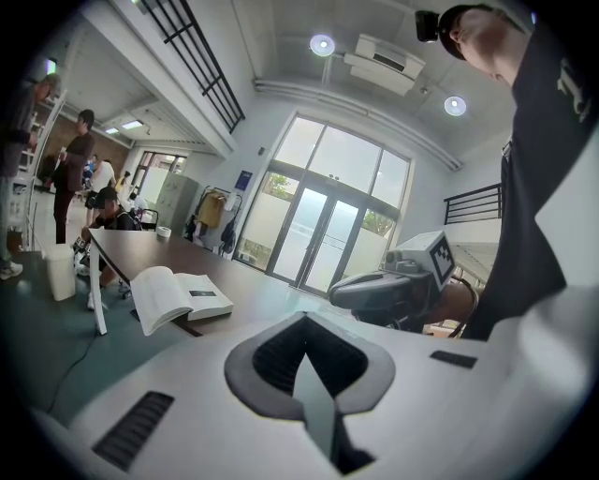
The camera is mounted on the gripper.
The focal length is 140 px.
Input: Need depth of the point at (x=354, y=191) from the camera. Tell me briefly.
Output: Approximately 323 cm.
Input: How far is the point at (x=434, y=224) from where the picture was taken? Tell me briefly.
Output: Estimated at 291 cm.
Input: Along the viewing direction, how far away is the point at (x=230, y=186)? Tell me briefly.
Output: The point at (x=230, y=186) sits about 300 cm away.
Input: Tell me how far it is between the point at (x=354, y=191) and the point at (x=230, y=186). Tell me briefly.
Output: Around 296 cm.
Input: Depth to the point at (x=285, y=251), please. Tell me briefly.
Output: It's 333 cm away.
